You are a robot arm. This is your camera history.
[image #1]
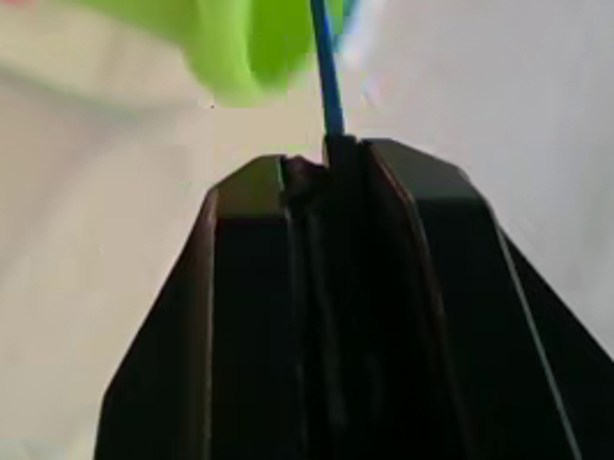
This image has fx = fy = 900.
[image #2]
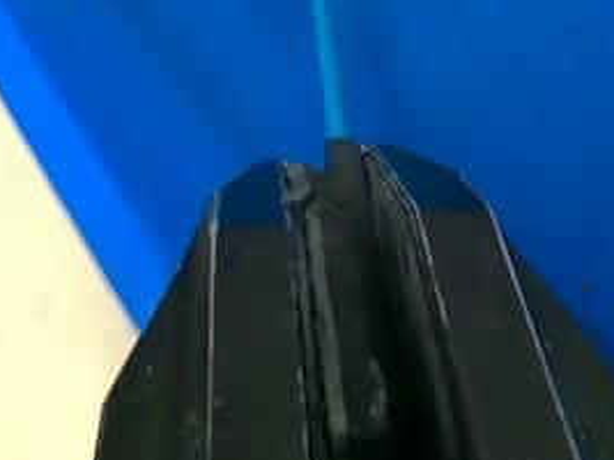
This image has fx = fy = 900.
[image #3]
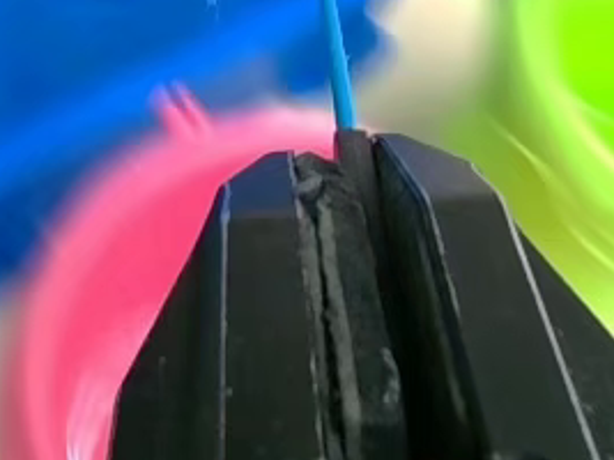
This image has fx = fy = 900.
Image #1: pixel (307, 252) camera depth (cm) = 7.4
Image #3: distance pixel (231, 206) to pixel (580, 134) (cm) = 15.2
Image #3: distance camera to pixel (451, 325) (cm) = 6.4
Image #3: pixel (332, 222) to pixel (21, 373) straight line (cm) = 13.2
